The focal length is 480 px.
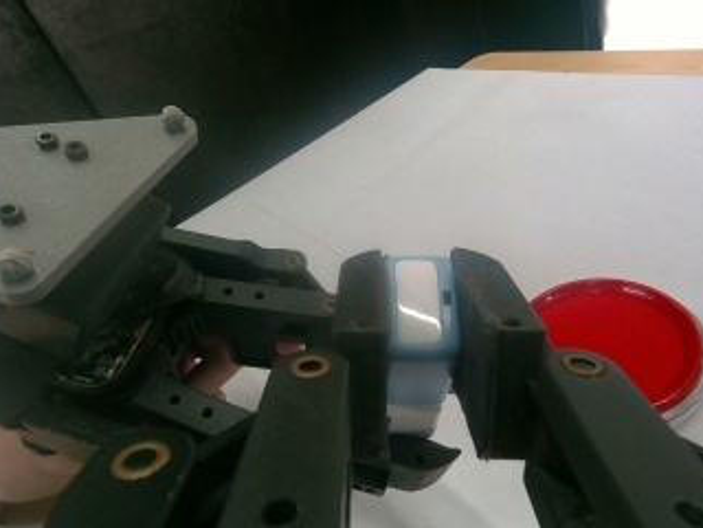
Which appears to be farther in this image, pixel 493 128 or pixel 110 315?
pixel 493 128

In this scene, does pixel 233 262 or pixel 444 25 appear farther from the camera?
pixel 444 25

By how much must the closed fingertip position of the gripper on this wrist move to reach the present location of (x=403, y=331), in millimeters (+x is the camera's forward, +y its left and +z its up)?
(-24, 5, -6)

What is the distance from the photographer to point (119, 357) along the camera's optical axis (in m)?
0.13

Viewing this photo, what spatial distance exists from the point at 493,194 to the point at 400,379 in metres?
0.27

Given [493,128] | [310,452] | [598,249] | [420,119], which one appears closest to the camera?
[310,452]

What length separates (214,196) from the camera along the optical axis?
47.68 inches

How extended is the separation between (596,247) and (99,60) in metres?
1.06

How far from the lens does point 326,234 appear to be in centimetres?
37.6

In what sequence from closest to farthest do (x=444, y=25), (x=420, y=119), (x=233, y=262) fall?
1. (x=233, y=262)
2. (x=420, y=119)
3. (x=444, y=25)

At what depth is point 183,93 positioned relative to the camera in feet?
3.59

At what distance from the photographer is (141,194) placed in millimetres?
107

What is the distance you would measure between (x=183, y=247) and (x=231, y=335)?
0.03m

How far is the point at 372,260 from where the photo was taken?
9.7 cm

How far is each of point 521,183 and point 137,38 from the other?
0.98m

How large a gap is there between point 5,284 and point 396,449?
9.8cm

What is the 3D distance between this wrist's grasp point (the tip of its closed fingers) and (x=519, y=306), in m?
0.04

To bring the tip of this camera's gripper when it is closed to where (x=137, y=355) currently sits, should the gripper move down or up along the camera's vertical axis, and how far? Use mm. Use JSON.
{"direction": "down", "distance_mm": 19}

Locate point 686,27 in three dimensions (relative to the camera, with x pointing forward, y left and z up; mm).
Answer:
(1339, -981, 692)

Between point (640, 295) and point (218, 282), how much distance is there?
18.0 cm

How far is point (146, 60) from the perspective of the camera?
3.392ft

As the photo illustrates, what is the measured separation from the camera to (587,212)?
285mm

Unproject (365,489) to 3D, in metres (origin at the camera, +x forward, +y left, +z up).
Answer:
(0.135, -0.004, -0.064)

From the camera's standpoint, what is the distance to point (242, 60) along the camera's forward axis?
1130mm

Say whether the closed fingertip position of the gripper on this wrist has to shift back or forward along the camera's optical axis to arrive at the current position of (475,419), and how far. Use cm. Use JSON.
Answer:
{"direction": "back", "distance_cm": 3.3}

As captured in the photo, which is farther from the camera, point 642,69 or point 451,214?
point 642,69

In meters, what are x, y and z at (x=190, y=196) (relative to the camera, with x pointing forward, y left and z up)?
(1.182, 0.392, 0.163)
